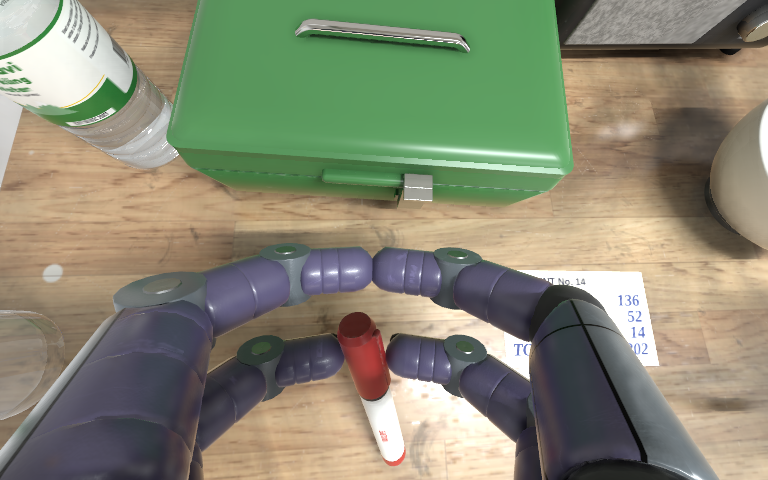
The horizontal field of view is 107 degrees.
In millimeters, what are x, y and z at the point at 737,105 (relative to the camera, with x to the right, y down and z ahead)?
(366, -139, 298)

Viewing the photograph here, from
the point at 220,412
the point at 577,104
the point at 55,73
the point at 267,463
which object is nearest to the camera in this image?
the point at 220,412

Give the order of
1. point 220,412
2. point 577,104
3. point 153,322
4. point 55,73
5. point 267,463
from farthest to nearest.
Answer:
1. point 577,104
2. point 267,463
3. point 55,73
4. point 220,412
5. point 153,322

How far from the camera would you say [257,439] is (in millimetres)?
202

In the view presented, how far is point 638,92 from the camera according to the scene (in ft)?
0.960

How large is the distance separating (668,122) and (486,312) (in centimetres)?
34.3

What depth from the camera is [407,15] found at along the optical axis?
19.0 cm

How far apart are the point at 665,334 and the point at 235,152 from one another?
1.158 feet

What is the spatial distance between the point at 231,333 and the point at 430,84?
22.3cm

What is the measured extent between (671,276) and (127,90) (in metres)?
0.437

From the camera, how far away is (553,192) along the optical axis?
26.1 centimetres

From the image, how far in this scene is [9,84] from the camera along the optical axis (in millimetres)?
144

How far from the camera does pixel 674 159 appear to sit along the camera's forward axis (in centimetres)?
27.8

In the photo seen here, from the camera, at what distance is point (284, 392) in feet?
0.688

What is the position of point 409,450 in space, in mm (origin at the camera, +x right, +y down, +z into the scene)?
(18, 151, 207)

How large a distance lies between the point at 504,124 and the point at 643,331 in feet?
0.696

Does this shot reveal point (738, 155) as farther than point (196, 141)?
Yes

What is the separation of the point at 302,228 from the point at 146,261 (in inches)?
4.75

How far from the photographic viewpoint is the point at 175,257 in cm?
22.5

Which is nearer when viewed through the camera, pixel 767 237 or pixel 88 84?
pixel 88 84

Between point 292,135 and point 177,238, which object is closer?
point 292,135

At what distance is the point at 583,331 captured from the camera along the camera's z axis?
66 millimetres

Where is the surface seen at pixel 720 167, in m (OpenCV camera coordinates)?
(0.274, -0.059, 0.234)
